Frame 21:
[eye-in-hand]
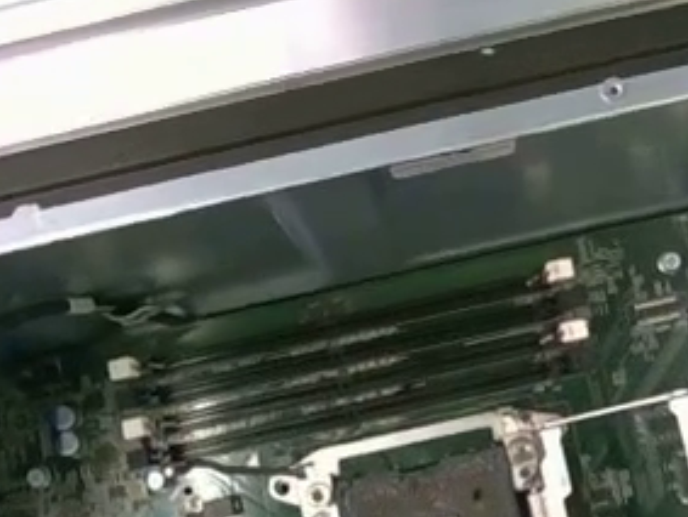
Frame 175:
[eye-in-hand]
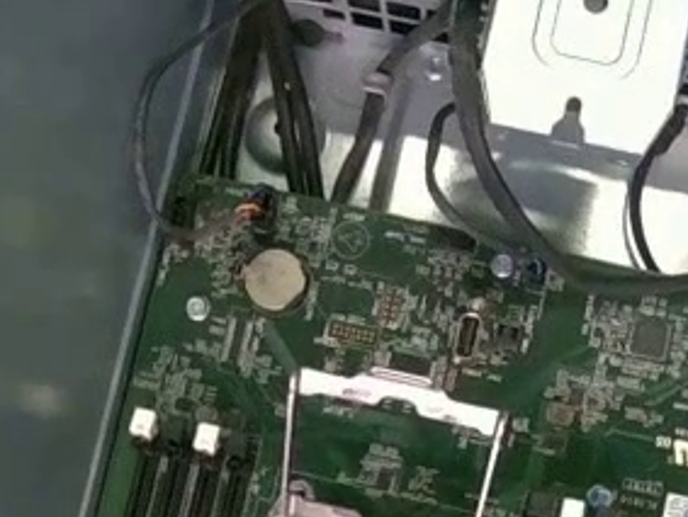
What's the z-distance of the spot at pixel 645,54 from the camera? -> 23.9 centimeters or so.
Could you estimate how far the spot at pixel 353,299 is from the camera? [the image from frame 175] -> Its depth is about 31.8 centimeters.
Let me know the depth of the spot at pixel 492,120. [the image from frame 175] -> I'd say 24.0 centimeters.
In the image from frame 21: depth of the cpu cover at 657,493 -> About 31.0 centimeters from the camera.
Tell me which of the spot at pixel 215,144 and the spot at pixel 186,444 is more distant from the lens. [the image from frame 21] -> The farther one is the spot at pixel 186,444.
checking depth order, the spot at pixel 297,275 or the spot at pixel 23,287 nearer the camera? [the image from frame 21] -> The spot at pixel 23,287 is closer.
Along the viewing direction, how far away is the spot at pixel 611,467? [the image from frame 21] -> It's 31.4 centimeters away.
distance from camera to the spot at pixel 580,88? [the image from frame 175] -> I'd estimate 23.9 centimeters.
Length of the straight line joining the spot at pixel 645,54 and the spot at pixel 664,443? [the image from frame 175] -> About 12.7 centimeters apart.
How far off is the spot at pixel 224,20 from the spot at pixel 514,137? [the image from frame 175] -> Estimated: 11.6 centimeters.
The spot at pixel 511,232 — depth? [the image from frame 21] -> The camera is 31.8 centimeters from the spot at pixel 511,232.
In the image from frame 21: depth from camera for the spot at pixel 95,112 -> It's about 38.4 centimeters away.
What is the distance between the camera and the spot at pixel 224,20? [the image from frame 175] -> About 31.7 centimeters from the camera.
